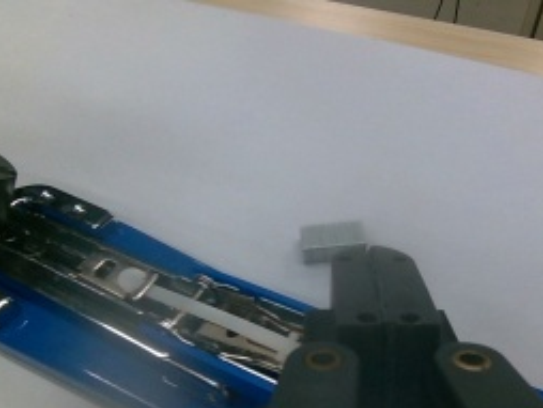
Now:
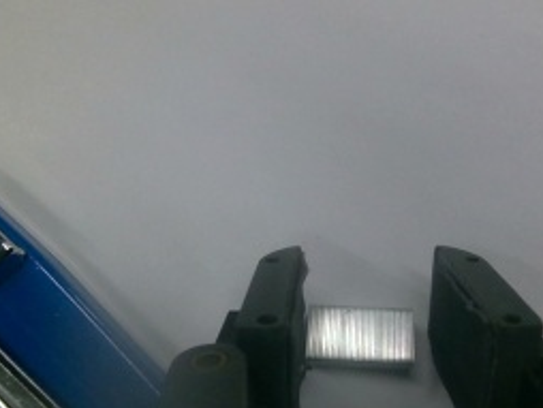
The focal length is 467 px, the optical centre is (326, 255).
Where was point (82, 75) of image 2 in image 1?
[127, 148]
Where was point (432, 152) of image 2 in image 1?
[353, 158]
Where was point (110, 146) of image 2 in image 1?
[153, 178]
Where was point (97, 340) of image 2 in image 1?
[173, 251]
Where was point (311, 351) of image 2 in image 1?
[302, 249]
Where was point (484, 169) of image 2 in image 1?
[384, 161]
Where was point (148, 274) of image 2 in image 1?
[192, 234]
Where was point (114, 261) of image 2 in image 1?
[168, 232]
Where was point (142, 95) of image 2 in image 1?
[169, 152]
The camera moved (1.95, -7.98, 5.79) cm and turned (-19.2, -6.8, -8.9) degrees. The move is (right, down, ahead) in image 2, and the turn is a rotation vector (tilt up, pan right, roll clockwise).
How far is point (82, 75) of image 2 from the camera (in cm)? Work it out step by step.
In image 1: (127, 148)
Lens distortion: small
With the camera's turn undone = (127, 148) rotated by (19.2, 6.8, 8.9) degrees = (198, -59)
Disparity in y = -59 - 75 = -134 px
Pixels from centre = -59 - 255 = -314 px
Depth = (focal length × move down - pixels from centre × move ahead) / disparity = (467 × (-7.98) - (-314) × 5.79) / (-134) = (-3726.66 - (-1818.06)) / (-134) = -1908.6 / (-134) = 14.2 cm
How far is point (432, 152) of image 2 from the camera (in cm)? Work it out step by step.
In image 1: (353, 158)
Lens distortion: small
With the camera's turn undone = (353, 158) rotated by (19.2, 6.8, 8.9) degrees = (448, -16)
Disparity in y = -16 - 152 = -168 px
Pixels from centre = -16 - 255 = -271 px
Depth = (focal length × move down - pixels from centre × move ahead) / disparity = (467 × (-7.98) - (-271) × 5.79) / (-168) = (-3726.66 - (-1569.09)) / (-168) = -2157.57 / (-168) = 12.8 cm
